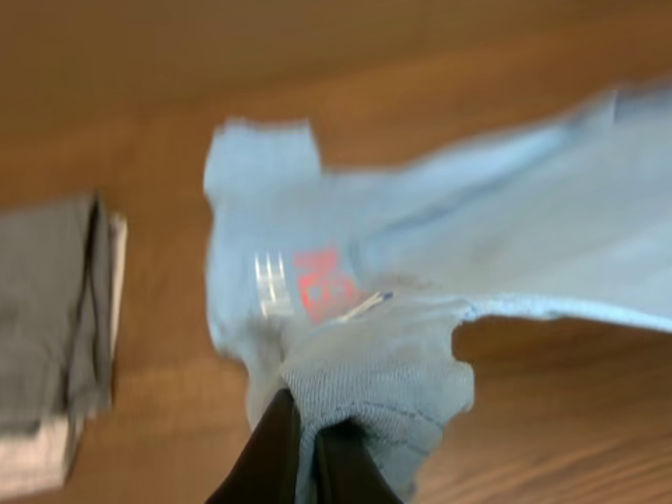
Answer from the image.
Can you tell if point (317, 44) is closer to the camera than point (622, 472)? Answer: Nope.
Range to point (52, 135), in mm? Answer: 630 mm.
is point (508, 165) nearer to camera compared to point (2, 480) Answer: Nope.
Give me the range from the camera to point (506, 345). Use mm. Answer: 497 mm.
depth of point (371, 34)
Use mm. Answer: 605 mm.
How much is the distance from point (317, 44) to point (508, 165), in mm? Answer: 291 mm.
Compute the norm of the vector from point (371, 34) to point (52, 135). Use mm. Answer: 472 mm.
